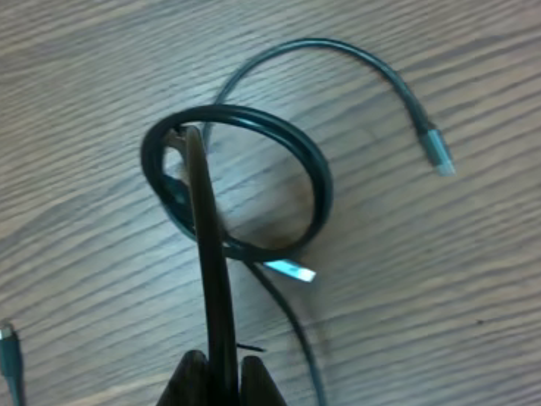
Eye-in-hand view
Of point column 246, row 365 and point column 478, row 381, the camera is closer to point column 246, row 365.
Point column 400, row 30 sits 11 inches from the camera.
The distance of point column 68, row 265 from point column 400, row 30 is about 10 inches.
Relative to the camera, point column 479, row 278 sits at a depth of 11 inches.
